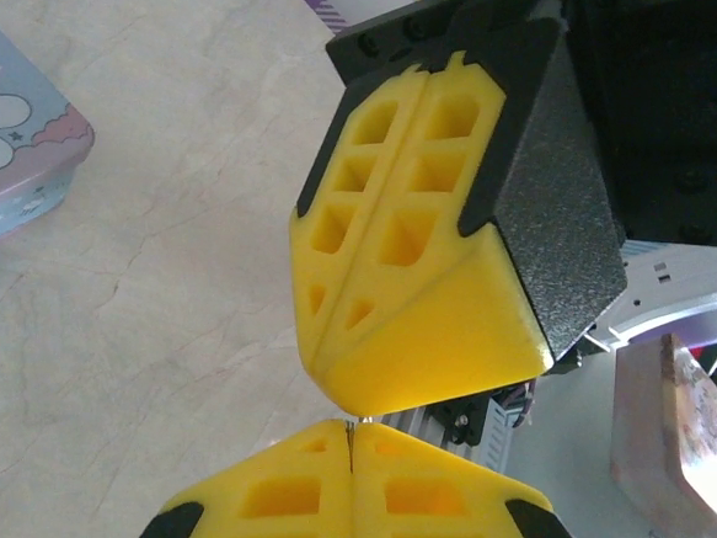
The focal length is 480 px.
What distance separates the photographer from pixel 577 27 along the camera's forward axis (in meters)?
0.087

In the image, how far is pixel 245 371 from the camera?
35.9 centimetres

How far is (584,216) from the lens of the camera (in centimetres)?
8.7

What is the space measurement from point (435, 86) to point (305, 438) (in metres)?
0.068

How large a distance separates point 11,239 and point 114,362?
9.8cm

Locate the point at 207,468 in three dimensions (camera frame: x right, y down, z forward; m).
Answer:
(-0.100, 0.131, 0.315)

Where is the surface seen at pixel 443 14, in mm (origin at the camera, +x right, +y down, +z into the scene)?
(19, -56, 105)

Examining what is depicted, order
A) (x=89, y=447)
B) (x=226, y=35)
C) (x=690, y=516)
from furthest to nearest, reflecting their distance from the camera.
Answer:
(x=690, y=516), (x=226, y=35), (x=89, y=447)

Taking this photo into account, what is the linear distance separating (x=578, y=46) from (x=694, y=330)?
79.2 cm

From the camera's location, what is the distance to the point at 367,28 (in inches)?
4.78

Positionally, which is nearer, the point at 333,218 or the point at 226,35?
the point at 333,218

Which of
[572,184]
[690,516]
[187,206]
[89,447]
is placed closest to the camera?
[572,184]

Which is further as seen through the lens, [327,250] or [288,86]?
[288,86]

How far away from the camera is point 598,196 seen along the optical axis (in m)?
0.089

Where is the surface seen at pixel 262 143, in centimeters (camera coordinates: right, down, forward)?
(-9.2, -12.0, 45.9)

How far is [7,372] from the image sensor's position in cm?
26.5

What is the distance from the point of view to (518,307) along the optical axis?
76 mm

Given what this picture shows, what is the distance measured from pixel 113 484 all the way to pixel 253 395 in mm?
107

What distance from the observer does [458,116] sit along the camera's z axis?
8.7 cm

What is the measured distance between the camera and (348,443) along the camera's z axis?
0.081m

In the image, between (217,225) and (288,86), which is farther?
(288,86)

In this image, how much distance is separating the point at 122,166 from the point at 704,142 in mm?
361

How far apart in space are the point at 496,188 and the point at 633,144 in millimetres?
54
